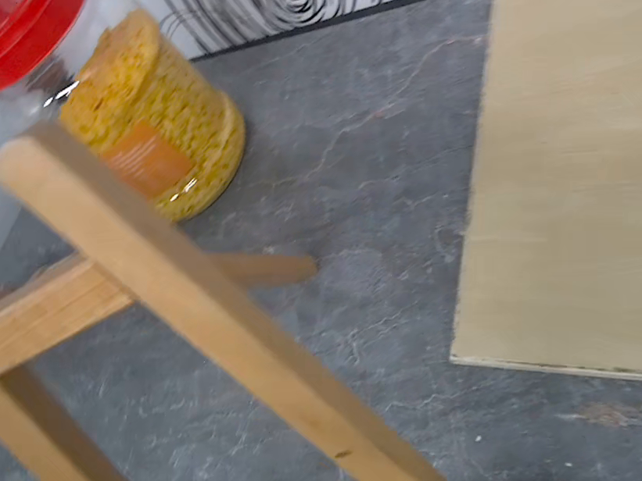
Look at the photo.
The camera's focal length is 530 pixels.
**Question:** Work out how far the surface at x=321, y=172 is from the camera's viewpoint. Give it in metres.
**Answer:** 0.442 metres

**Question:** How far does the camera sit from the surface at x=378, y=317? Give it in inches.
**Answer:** 13.8 inches

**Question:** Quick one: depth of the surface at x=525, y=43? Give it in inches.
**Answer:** 14.7 inches

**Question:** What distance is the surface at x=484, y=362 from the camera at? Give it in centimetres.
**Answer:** 29.7 centimetres

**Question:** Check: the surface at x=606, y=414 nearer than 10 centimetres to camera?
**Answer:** no

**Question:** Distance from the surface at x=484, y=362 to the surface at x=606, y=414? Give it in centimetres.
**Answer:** 6.6 centimetres

